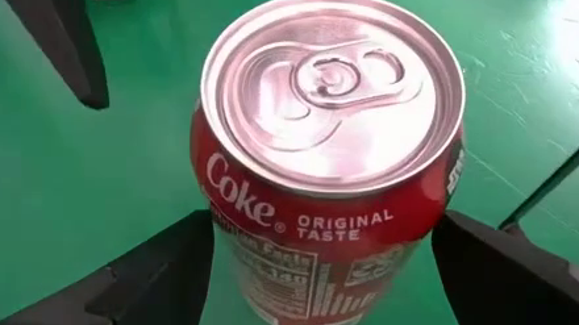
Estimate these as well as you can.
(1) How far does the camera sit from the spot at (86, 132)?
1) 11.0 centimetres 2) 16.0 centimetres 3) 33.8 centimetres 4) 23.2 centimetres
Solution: 4
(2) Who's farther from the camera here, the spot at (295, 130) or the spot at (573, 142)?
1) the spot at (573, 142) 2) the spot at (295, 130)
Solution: 1
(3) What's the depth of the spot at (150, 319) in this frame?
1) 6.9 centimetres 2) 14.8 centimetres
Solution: 1
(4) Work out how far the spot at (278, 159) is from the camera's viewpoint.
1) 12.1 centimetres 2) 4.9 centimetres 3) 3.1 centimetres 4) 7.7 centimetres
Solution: 4
